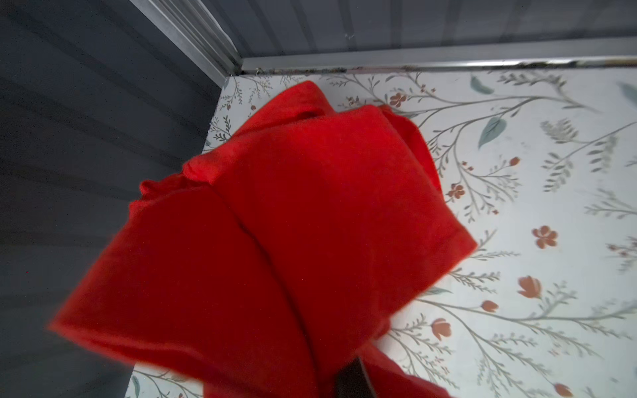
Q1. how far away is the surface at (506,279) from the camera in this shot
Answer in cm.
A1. 18.2 centimeters from the camera.

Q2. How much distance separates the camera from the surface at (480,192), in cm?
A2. I'd say 20.1 centimeters.

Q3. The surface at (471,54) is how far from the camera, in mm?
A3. The camera is 243 millimeters from the surface at (471,54).

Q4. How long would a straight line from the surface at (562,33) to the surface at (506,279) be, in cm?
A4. They're about 23.7 centimeters apart.

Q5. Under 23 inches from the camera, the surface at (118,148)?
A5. yes

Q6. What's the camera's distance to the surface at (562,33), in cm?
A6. Looks like 22.2 centimeters.

